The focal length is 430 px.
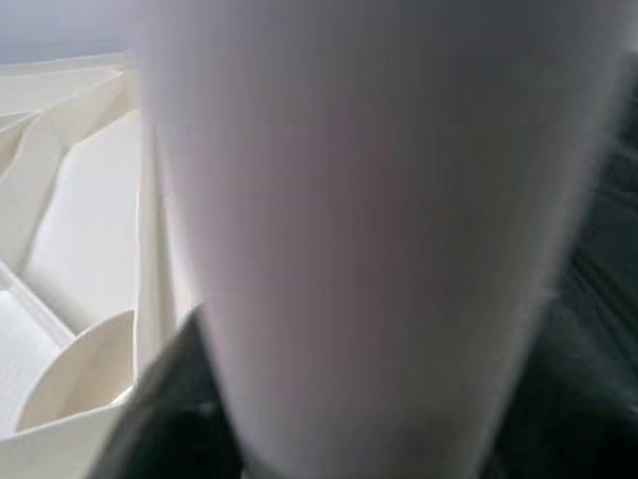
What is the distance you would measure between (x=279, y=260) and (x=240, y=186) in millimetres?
11

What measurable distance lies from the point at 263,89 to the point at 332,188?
0.014 metres

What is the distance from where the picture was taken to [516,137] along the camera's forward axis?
0.060 metres

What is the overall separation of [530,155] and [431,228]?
1.21 inches

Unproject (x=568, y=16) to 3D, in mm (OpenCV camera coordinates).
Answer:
(44, -39, 74)

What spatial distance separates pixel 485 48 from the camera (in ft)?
0.155

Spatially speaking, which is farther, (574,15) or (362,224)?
(574,15)

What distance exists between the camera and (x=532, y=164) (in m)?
0.072

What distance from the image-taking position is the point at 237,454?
0.063 metres

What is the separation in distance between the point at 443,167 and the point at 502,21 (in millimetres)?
18

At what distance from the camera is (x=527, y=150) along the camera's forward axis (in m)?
0.067

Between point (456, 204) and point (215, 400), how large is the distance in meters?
0.043

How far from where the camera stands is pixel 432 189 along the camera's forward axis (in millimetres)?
50

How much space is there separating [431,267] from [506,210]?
1.9 cm

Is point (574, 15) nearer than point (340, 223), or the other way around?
point (340, 223)

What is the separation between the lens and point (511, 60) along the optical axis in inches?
2.03

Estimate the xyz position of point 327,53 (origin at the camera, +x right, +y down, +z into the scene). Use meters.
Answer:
(0.001, -0.020, 0.045)

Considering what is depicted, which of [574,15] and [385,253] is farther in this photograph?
[574,15]

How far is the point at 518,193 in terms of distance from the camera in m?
0.068

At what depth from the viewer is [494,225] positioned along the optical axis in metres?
0.060

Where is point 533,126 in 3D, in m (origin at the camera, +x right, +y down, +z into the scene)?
(0.034, -0.018, 0.066)
